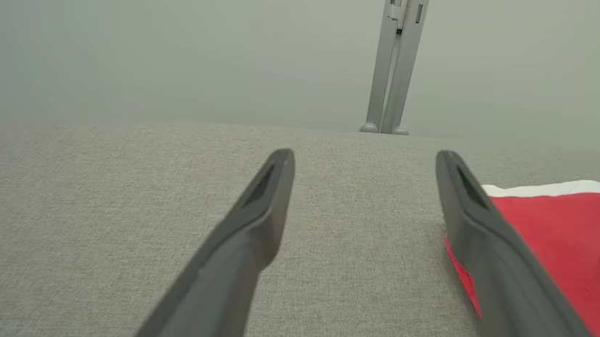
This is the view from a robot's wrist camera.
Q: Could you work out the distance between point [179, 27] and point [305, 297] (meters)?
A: 0.60 m
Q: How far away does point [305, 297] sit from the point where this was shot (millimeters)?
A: 240 mm
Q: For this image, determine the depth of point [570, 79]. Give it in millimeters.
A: 685 mm
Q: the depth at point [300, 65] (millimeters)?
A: 701 mm
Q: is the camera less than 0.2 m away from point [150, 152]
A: No
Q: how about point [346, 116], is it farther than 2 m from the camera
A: No
